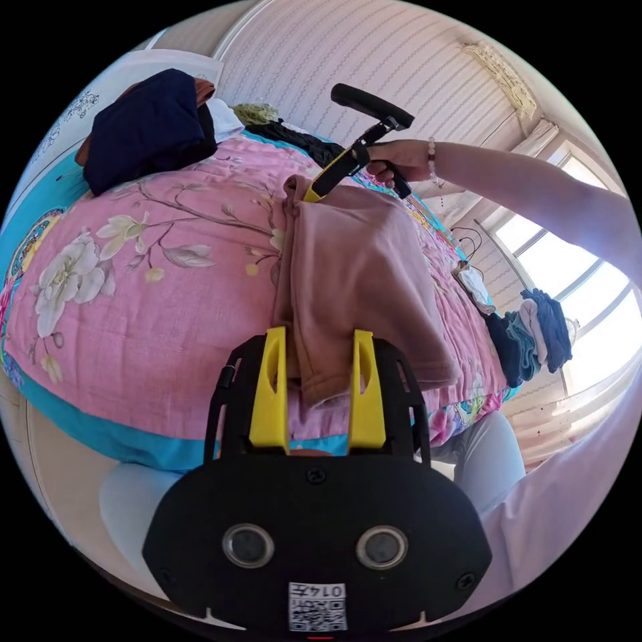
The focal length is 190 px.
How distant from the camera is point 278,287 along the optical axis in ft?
0.607

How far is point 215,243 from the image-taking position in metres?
0.172

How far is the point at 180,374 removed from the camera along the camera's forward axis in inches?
4.53

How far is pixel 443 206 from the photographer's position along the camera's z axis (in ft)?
4.849

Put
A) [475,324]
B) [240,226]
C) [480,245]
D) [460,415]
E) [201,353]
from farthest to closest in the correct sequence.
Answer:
[480,245], [475,324], [460,415], [240,226], [201,353]

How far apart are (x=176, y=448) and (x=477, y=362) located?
572 millimetres

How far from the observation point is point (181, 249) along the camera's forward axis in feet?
0.487

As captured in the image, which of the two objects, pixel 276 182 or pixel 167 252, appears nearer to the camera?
pixel 167 252

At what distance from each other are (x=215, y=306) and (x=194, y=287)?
0.092 feet

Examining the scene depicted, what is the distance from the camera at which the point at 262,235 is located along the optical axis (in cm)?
20.8

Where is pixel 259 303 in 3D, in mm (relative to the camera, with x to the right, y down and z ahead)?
(-60, -23, 171)

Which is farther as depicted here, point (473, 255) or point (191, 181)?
point (473, 255)

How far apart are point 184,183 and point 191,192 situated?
41 mm

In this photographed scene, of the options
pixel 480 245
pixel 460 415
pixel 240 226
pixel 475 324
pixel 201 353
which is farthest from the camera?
pixel 480 245

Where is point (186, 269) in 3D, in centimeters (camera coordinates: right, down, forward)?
(-12.9, -5.5, 14.6)

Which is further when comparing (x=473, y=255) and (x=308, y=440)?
(x=473, y=255)

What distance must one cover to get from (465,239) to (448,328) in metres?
1.953

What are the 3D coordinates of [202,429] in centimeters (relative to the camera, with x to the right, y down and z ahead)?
(-9.1, 7.6, 11.2)

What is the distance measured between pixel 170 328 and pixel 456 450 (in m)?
0.659

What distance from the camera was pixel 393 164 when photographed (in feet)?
0.711

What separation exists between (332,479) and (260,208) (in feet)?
0.958

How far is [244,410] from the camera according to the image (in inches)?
2.73

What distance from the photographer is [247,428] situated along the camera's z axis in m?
0.063
